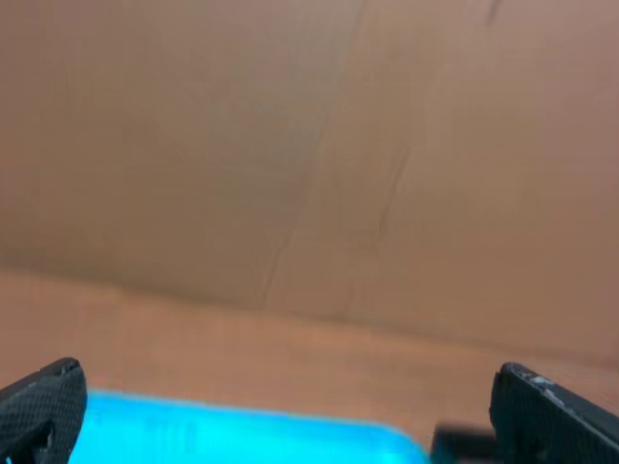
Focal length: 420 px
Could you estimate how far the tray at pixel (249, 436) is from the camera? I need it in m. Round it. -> ~0.39 m.
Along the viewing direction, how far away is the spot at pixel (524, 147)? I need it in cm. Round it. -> ~68 cm.
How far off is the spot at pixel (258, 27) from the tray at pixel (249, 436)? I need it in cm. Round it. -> ~47 cm.
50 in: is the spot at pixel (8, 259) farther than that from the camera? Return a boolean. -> False
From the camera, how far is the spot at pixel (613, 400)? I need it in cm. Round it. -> ~73 cm.
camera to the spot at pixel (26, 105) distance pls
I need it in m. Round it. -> ~0.50 m.
